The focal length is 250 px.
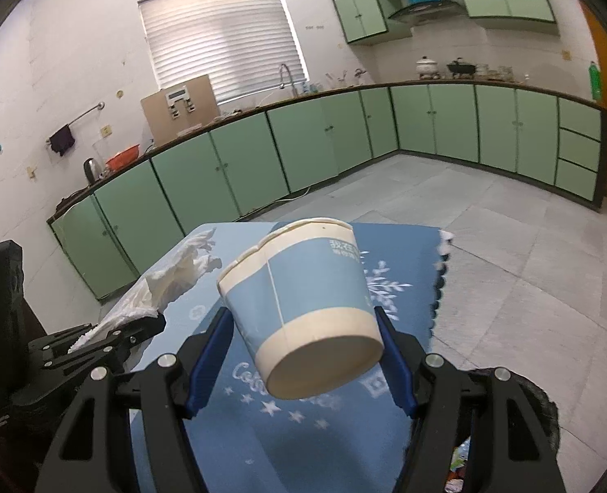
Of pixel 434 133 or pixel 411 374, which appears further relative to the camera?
pixel 434 133

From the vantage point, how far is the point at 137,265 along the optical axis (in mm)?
1415

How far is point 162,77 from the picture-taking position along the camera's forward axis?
1482mm

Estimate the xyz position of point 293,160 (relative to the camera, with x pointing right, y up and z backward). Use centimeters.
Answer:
(-7.7, 65.3, -183.2)

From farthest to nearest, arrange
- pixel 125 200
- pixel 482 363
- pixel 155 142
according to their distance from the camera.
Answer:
pixel 155 142 > pixel 125 200 > pixel 482 363

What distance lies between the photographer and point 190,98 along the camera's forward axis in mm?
1454

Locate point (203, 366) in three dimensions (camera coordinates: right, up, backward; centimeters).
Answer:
(-3.4, -4.1, -7.4)

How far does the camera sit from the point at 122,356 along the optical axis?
0.116 metres

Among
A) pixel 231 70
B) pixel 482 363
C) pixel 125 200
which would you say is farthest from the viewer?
pixel 231 70

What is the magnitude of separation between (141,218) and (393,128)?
7.776 feet

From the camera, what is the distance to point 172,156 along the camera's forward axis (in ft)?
4.555

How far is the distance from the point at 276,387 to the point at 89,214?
1722 mm

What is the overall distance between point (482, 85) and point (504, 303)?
163.6 cm

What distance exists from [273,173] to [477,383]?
1854 millimetres

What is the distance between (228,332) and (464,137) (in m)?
2.282

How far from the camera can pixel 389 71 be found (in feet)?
7.673

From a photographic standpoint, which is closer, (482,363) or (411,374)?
(411,374)

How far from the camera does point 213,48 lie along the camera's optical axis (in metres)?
1.581

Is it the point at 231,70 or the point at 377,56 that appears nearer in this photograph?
the point at 231,70

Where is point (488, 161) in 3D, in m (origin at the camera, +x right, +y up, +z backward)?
(1.510, 0.696, -1.553)

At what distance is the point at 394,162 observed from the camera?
85.79 inches

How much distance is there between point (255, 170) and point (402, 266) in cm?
157.3

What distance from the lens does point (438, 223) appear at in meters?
1.229
